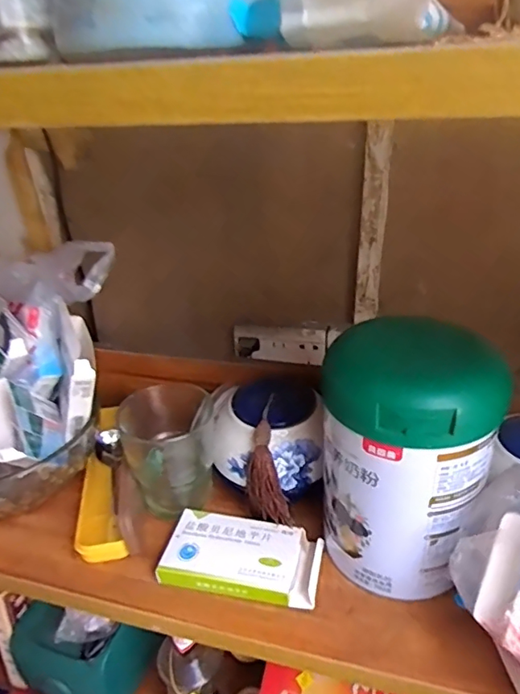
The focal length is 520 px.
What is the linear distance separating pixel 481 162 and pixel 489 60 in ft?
1.258

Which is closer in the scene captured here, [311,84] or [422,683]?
[311,84]

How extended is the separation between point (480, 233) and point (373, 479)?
0.320m

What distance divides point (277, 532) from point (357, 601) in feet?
0.273

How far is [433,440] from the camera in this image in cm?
33.3

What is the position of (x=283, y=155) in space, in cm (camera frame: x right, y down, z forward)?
(2.8, -22.3, 60.7)

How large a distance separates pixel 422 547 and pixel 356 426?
0.370 feet

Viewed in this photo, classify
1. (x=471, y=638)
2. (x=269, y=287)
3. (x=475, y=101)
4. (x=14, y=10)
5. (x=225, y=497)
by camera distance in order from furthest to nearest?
(x=269, y=287) → (x=225, y=497) → (x=471, y=638) → (x=14, y=10) → (x=475, y=101)

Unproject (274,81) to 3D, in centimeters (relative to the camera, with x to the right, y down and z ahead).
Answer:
(0.5, -10.2, 20.1)

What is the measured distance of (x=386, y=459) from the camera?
1.142 ft

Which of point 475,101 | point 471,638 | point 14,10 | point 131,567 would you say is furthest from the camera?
point 131,567

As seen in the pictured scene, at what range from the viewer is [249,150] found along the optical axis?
0.619 meters

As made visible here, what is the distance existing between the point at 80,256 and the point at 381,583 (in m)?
0.427

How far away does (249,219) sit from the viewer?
64.3 centimetres

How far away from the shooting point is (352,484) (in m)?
0.379

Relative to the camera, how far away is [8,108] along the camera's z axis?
0.234 meters

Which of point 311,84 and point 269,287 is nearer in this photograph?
point 311,84

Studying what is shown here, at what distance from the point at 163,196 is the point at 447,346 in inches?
16.93

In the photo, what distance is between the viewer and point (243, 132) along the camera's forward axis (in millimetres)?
606

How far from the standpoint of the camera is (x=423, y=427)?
0.329m

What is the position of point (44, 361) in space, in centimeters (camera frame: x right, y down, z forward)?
(-19.2, 1.3, 46.2)

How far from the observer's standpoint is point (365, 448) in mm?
353

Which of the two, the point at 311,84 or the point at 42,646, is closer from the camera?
the point at 311,84
